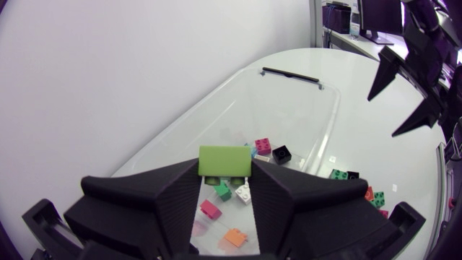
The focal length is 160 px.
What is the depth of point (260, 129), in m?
0.373
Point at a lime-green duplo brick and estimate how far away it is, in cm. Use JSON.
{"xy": [224, 160], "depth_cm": 9.1}
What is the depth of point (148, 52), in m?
0.392
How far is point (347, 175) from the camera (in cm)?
22.8
